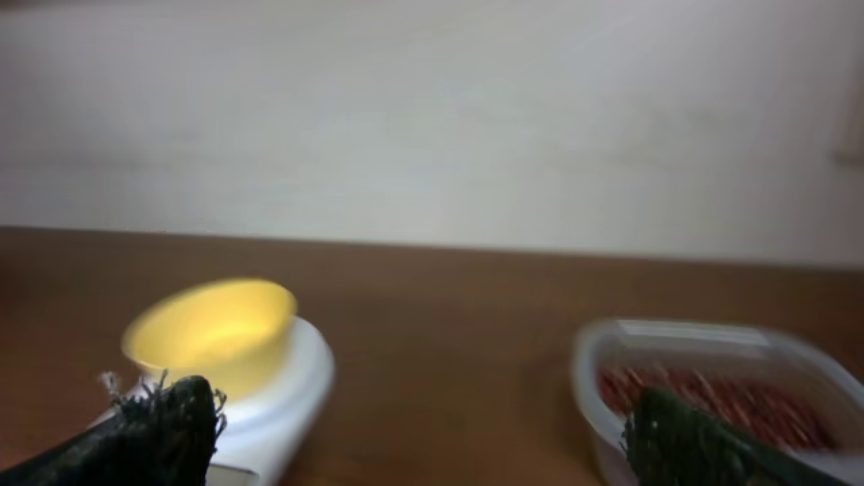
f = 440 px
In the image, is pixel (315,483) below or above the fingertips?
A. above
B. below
B
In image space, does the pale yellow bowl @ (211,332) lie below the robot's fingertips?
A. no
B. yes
A
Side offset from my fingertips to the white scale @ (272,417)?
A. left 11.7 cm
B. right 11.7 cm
A
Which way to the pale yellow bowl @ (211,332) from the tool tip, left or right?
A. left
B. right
A
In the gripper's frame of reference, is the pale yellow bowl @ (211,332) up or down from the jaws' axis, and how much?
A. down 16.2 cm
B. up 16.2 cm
A
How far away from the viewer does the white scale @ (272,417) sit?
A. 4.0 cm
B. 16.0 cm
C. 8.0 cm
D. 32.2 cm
D
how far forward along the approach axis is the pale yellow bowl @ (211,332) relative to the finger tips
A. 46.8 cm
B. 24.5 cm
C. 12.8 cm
B
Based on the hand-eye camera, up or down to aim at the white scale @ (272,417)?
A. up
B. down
B
